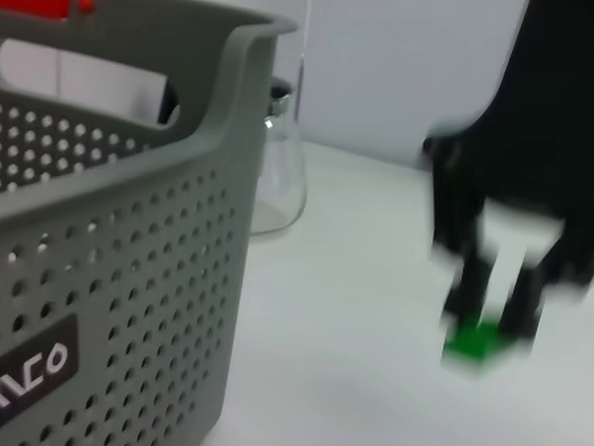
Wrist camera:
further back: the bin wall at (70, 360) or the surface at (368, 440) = surface at (368, 440)
